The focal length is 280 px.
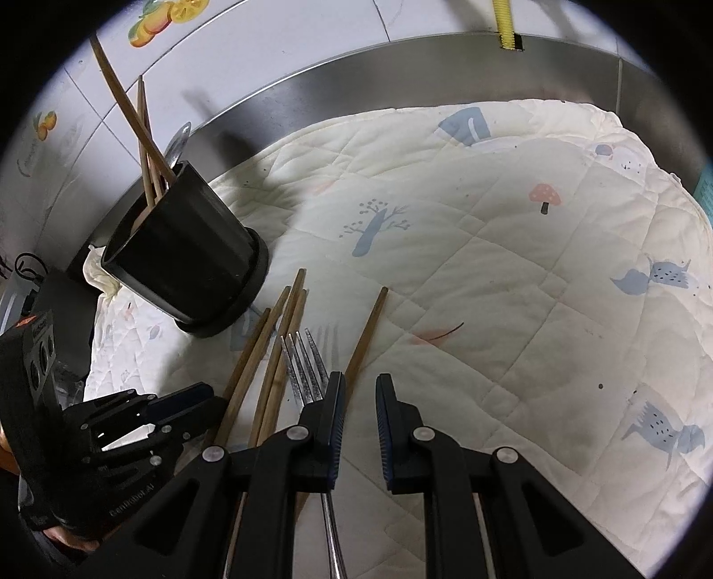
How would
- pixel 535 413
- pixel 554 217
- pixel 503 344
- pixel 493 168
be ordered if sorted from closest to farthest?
1. pixel 535 413
2. pixel 503 344
3. pixel 554 217
4. pixel 493 168

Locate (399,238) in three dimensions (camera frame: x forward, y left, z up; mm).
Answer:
(186, -29, 49)

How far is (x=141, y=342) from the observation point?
0.245 meters

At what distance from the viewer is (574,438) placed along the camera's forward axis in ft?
0.303

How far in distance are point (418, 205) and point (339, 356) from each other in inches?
4.93

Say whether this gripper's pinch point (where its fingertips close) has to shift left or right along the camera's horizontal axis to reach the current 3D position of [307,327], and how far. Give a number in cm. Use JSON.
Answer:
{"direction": "left", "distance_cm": 3.5}

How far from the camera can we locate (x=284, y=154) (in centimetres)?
24.2

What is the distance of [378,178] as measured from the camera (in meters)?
0.226

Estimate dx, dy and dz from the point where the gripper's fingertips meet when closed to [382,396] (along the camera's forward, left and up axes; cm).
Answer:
(-2.6, -0.8, 0.2)

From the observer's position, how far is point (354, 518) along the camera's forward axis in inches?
4.37

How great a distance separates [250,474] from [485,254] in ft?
0.553

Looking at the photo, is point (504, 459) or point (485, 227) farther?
point (485, 227)

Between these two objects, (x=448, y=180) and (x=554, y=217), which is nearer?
(x=554, y=217)

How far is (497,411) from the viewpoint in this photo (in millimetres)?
116

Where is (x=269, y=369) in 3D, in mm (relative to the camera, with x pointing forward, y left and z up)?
(167, 57, -40)

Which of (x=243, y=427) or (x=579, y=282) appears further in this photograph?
(x=243, y=427)

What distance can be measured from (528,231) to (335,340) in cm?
14.8

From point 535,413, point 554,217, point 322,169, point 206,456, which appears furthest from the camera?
point 322,169

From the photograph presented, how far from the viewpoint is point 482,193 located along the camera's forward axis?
17.9 centimetres

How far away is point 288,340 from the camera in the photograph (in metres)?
0.175

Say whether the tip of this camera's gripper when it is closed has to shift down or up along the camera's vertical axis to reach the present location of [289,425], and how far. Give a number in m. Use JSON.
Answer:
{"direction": "down", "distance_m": 0.033}

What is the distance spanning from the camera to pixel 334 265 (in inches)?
7.66

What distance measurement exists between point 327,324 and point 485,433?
113 millimetres

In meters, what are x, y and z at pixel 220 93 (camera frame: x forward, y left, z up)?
(0.194, 0.145, 0.226)

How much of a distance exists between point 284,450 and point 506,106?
308 mm

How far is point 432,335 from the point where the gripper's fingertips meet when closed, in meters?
0.049

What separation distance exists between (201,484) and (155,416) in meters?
0.131
